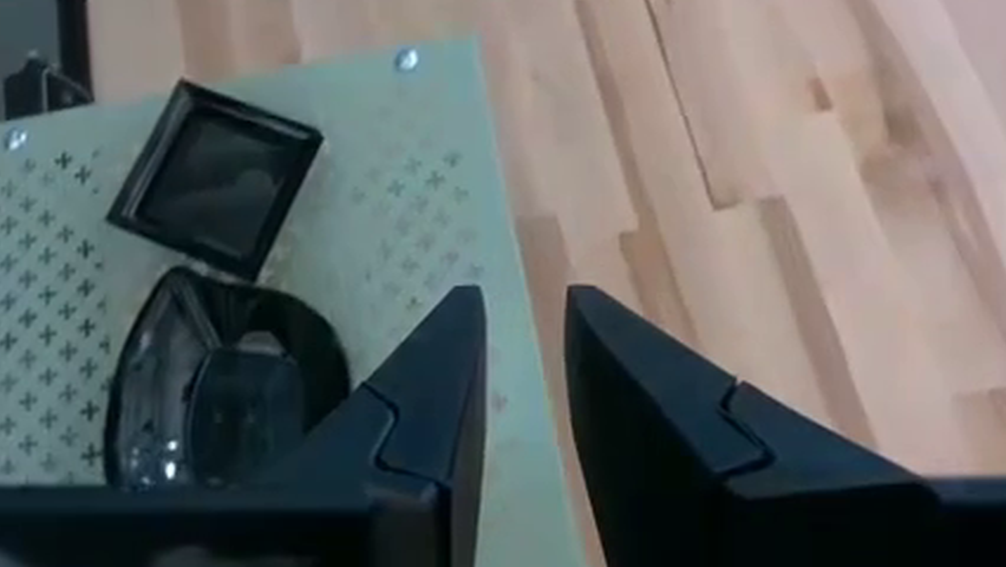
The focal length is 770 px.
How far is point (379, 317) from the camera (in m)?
0.291
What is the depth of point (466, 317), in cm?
9.6
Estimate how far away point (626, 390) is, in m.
0.081
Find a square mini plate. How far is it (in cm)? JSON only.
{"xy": [227, 154], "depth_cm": 30.1}
